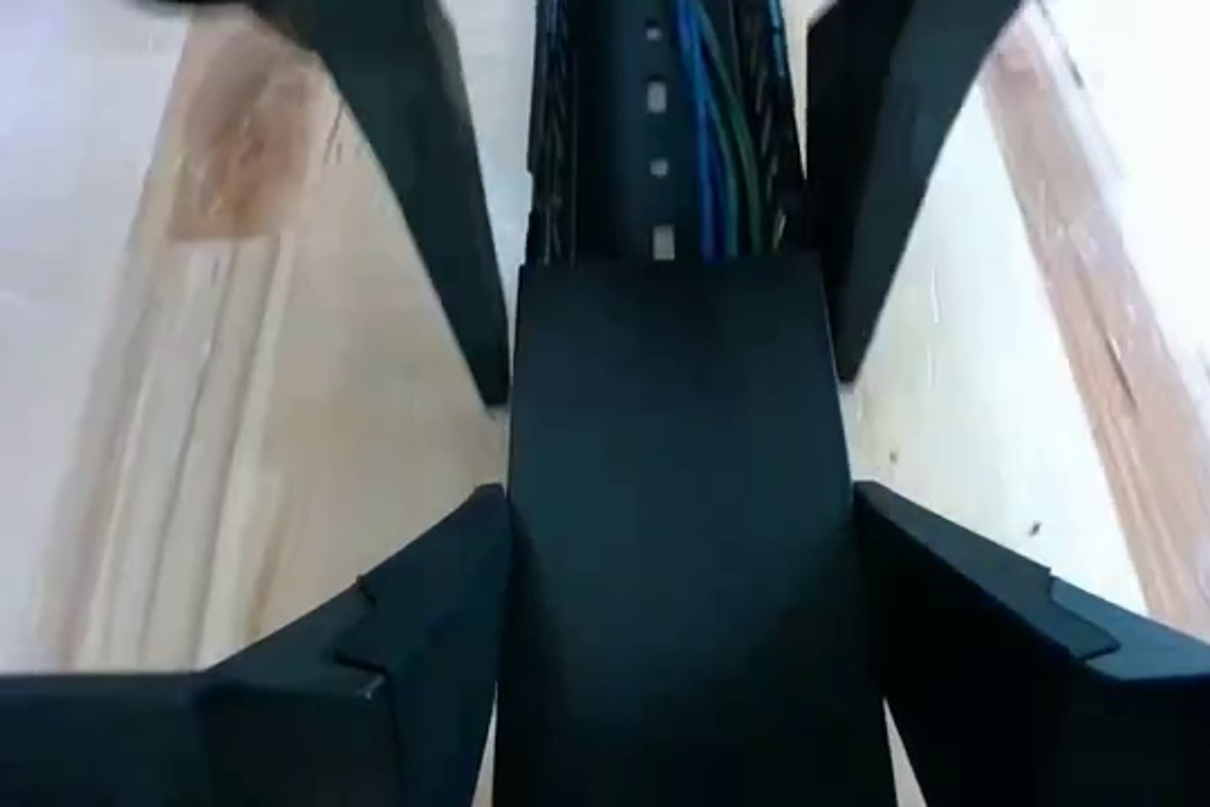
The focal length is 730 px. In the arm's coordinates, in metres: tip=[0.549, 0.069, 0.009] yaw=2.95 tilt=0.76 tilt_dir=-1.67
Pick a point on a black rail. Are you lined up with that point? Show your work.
Black rail: at (673, 494)
Where the gripper would land if lowered vertically: (710, 523)
Offset right in the image ≈ -0.005 m
Offset up in the image ≈ 0.000 m
Image right, in the arm's axes = (cos(yaw), sin(yaw)) = (cos(2.95), sin(2.95)) = (-0.982, 0.190)
Image up, in the arm's axes = (-sin(yaw), cos(yaw)) = (-0.190, -0.982)
Move = offset right · image right + offset up · image up = -0.005 · (-0.982, 0.190) + 0.000 · (-0.190, -0.982) = (0.005, -0.001) m
Goal = tip + move = (0.549, 0.069) + (0.005, -0.001) = (0.554, 0.068) m
Distance to move = √(0.005² + (-0.001)²) = 0.005 m
Lined up (within 0.02 m)? 0.005 < 0.02, so yes
